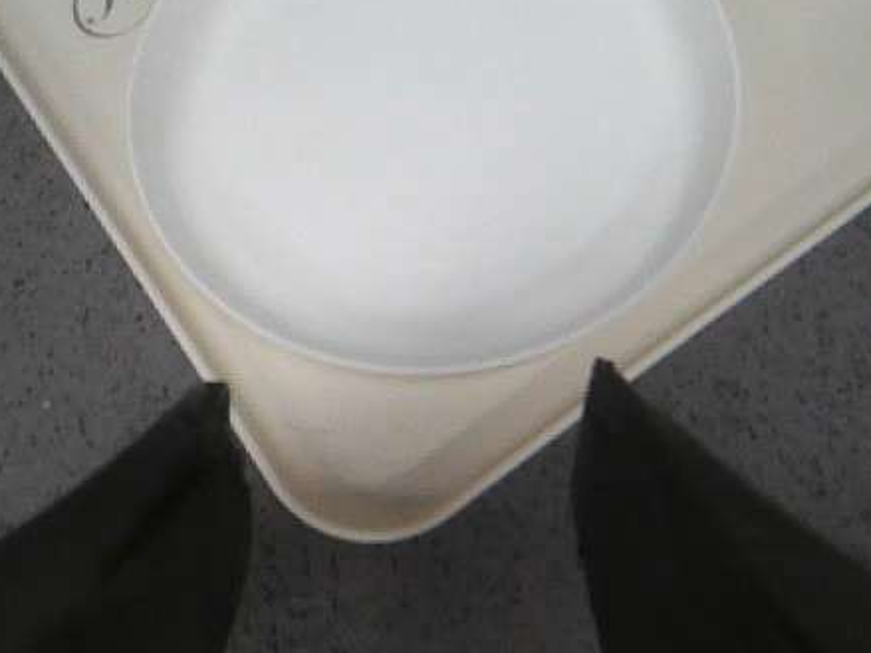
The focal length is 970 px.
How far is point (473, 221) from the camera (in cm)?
29.5
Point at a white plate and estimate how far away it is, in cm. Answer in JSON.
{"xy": [433, 104], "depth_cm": 31.2}
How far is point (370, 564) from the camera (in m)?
0.262
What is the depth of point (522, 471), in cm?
26.8
